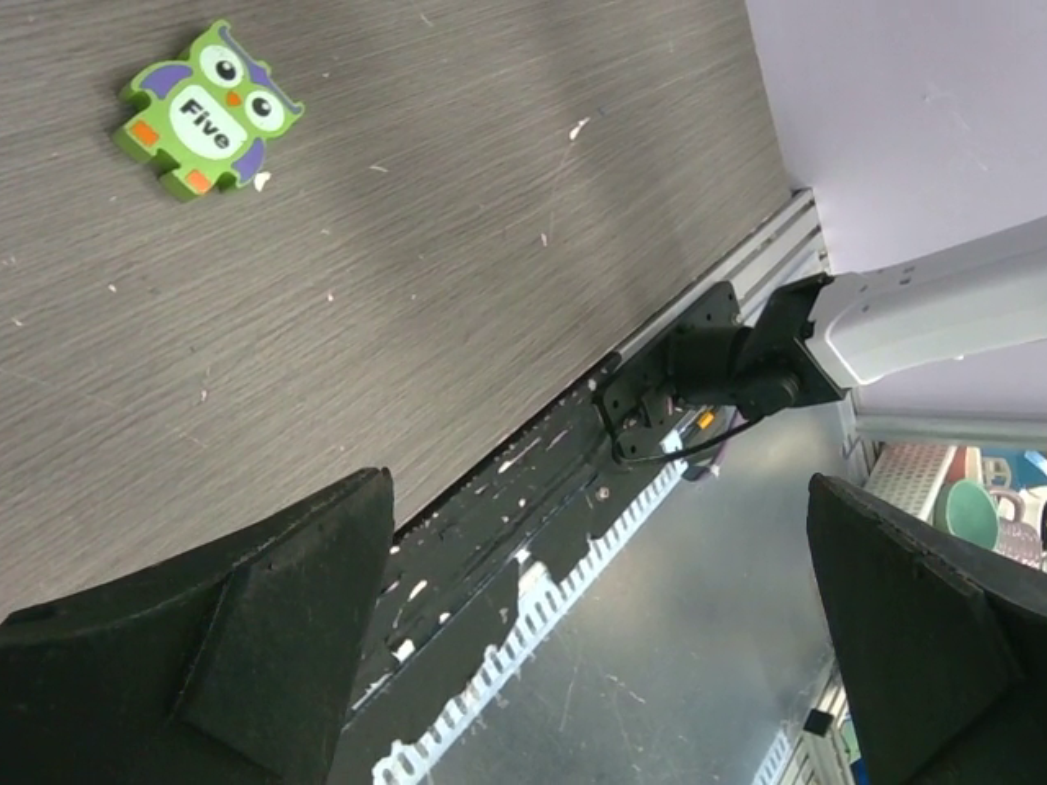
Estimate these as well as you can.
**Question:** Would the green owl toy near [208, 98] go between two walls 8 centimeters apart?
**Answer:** Yes.

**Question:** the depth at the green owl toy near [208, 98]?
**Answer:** 29.9 centimeters.

